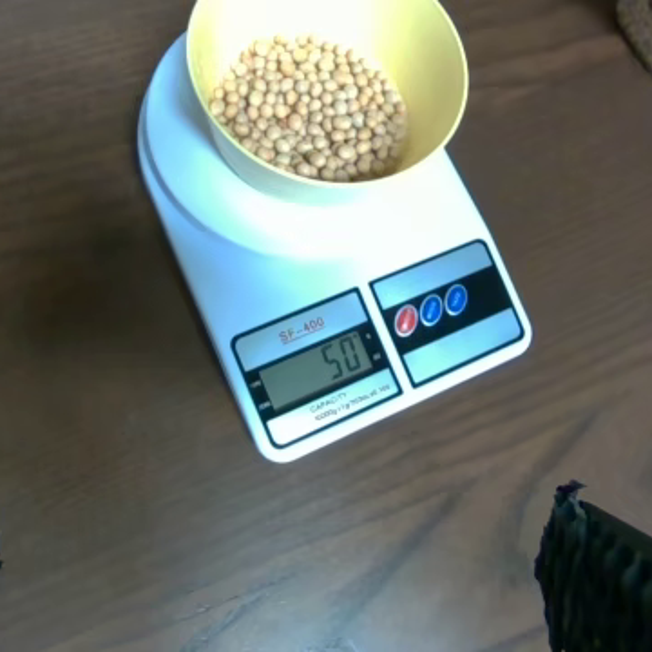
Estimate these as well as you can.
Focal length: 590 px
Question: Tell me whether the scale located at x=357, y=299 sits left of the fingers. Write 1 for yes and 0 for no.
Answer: 0

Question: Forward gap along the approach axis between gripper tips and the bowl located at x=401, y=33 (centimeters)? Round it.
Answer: 24 centimeters.

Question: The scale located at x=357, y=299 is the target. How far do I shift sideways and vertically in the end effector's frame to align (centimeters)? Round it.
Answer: Right by 4 centimeters, then down by 4 centimeters.

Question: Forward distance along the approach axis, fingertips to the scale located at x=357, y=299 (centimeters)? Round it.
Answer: 19 centimeters.

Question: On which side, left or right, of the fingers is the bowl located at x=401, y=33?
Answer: Right.

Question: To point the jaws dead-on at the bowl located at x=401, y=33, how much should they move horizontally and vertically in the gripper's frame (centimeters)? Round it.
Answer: Right by 6 centimeters, then up by 7 centimeters.

